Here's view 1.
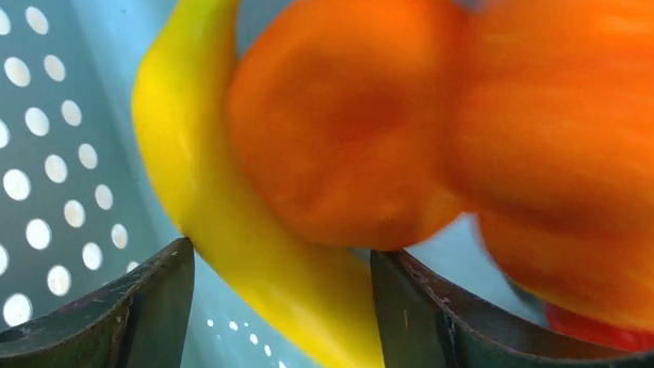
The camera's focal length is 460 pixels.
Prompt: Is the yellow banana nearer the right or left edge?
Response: left

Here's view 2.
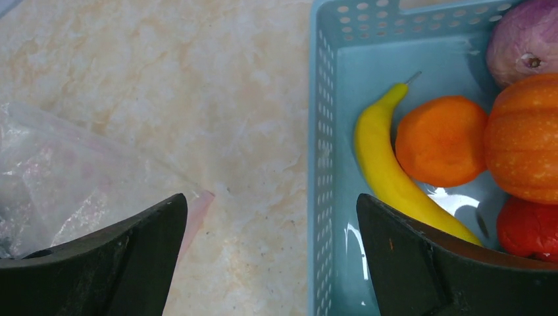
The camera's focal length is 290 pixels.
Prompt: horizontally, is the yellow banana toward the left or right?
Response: right

